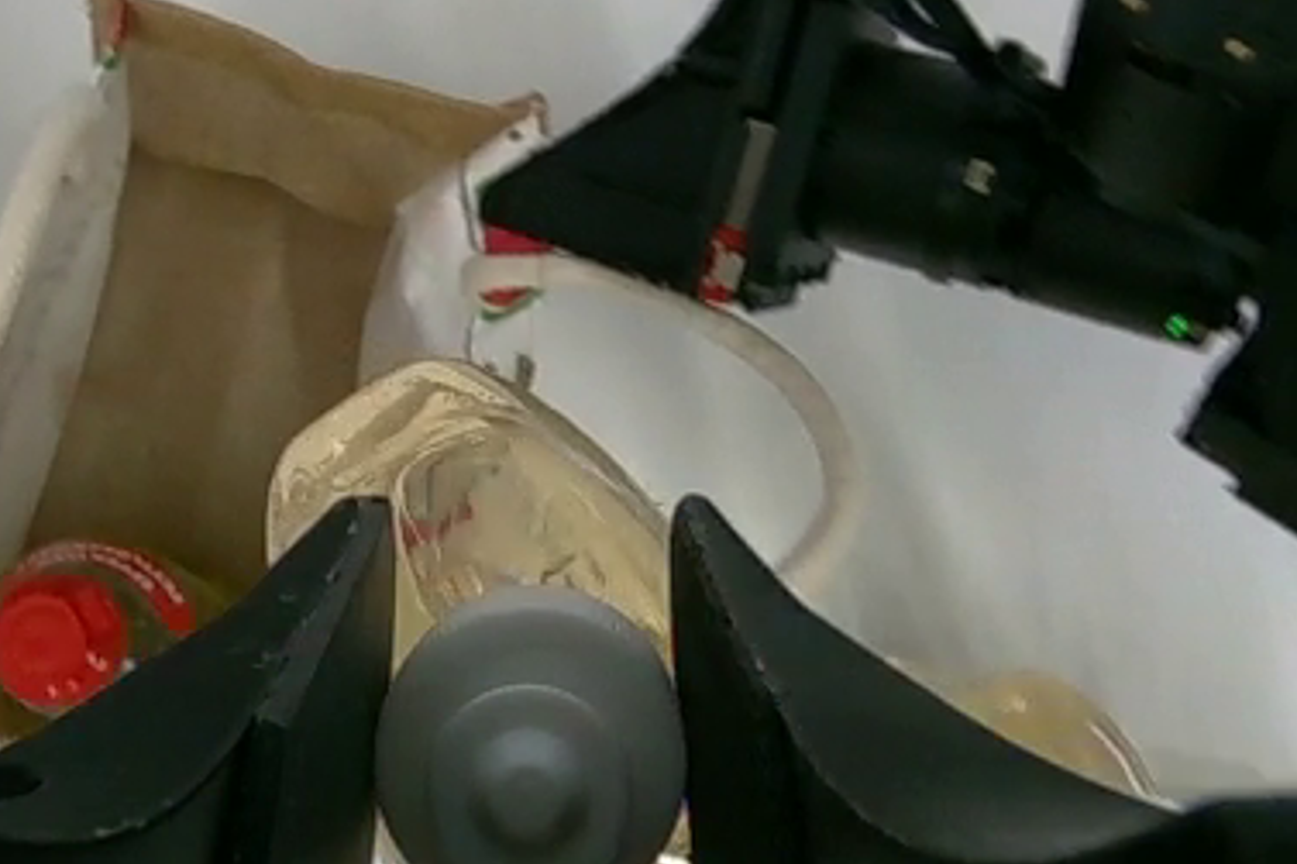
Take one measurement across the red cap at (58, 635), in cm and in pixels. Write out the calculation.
Real size: about 3.1 cm
Endpoints: (6, 688), (106, 588)
Size in the image = sqrt((106 - 6)^2 + (688 - 588)^2) = 141 px
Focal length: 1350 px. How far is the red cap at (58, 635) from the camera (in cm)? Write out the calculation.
Distance = focal length * real size / size in the image = 1350 * 3.1 / 141 = 29.7 cm
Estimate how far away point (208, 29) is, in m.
0.377
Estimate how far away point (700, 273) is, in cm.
35.7
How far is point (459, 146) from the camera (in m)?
0.410
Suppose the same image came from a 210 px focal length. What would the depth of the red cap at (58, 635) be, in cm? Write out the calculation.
Distance = focal length * real size / size in the image = 210 * 3.1 / 141 = 4.6 cm
